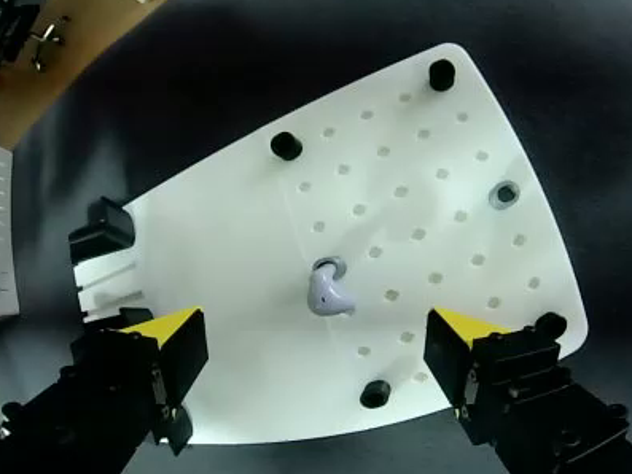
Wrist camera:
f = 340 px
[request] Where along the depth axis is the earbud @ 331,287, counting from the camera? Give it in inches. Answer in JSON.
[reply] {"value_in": 4.7}
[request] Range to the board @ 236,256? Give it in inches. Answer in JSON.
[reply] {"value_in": 6.6}
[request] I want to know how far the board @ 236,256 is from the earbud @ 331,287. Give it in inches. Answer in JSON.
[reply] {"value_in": 2.6}
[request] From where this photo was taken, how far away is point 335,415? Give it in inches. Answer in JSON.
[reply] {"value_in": 5.8}
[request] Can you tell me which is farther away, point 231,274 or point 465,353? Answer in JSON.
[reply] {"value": "point 231,274"}
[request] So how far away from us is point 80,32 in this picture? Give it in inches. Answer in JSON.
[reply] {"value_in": 61.4}
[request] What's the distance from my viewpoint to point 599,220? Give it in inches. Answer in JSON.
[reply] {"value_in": 4.6}
